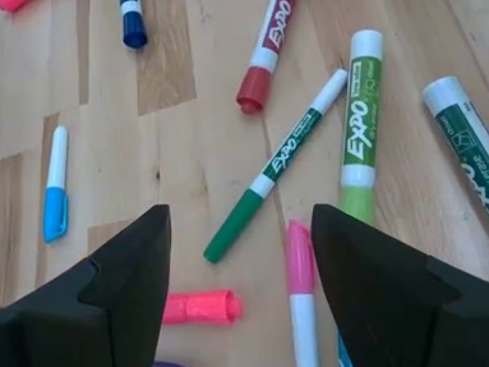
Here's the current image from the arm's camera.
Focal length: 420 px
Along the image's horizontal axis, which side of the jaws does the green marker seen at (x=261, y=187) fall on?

right

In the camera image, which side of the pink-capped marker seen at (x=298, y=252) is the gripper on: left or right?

left

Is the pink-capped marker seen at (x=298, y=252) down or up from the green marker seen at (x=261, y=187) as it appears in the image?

down

